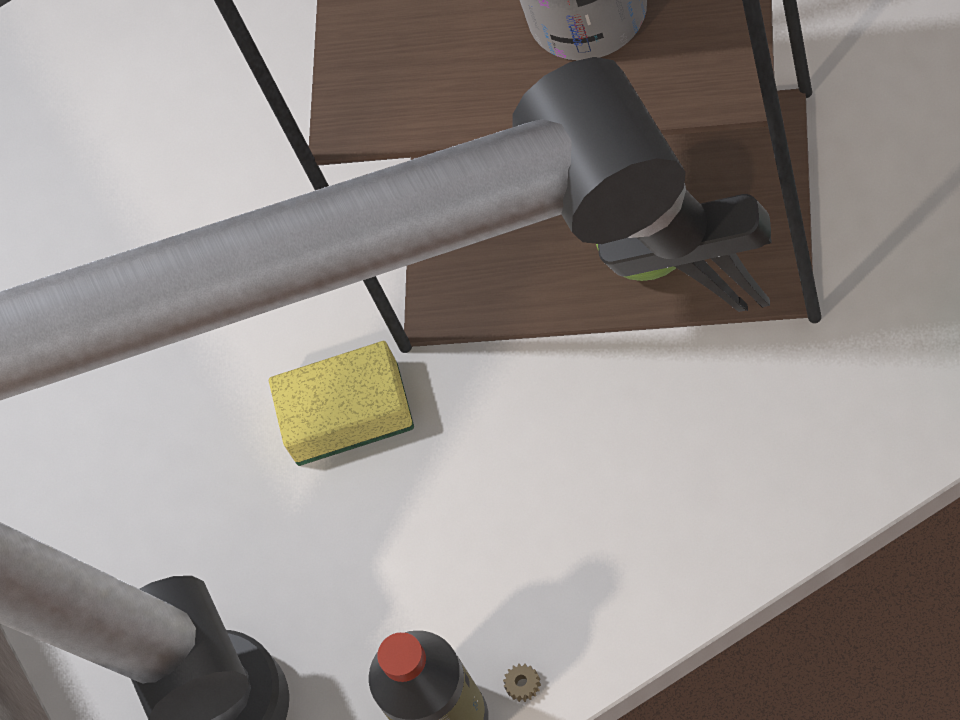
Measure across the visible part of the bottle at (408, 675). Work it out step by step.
True size ≈ 6.8 cm
Endpoints: (369, 675), (469, 675)
Apparent size = 469 - 369 = 100 px
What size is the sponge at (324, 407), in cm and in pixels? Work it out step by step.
True size ≈ 9.6 cm
Endpoints: (278, 423), (402, 383)
Apparent size = √((402 - 278)² + (423 - 383)²) = 130 px
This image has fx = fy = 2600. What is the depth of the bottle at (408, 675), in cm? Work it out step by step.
Distance = focal length · true size / apparent size = 2600 · 6.8 / 100 = 176.8 cm
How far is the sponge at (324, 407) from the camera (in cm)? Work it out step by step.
Distance = focal length · true size / apparent size = 2600 · 9.6 / 130 = 192.0 cm
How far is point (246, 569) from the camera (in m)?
1.92
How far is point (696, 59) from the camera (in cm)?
169.5
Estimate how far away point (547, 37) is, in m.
1.69
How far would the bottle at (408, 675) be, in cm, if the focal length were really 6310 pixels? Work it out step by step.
Distance = focal length · true size / apparent size = 6310 · 6.8 / 100 = 429.1 cm
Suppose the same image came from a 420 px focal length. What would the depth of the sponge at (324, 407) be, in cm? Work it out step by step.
Distance = focal length · true size / apparent size = 420 · 9.6 / 130 = 31.0 cm
